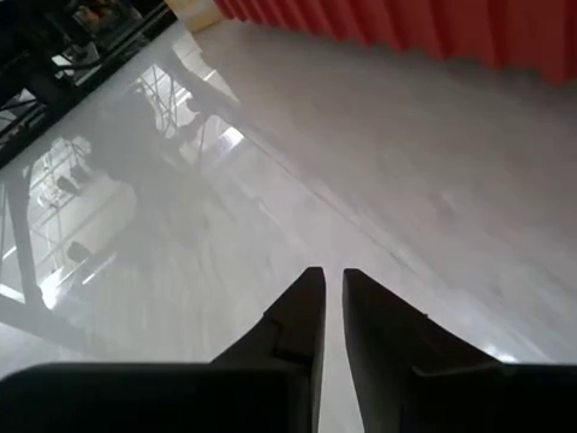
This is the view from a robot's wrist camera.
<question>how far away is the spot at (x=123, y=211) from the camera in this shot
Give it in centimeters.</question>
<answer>Roughly 33.7 centimeters.</answer>
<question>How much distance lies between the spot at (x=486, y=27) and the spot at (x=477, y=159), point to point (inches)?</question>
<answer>Best guess: 2.6 inches.</answer>
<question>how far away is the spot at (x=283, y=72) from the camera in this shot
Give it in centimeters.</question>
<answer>I'd estimate 35.4 centimeters.</answer>
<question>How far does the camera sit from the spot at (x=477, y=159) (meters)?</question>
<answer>The spot at (x=477, y=159) sits about 0.210 meters away.</answer>
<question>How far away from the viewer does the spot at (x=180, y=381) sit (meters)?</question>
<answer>Around 0.034 meters.</answer>
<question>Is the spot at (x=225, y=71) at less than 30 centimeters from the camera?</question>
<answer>no</answer>
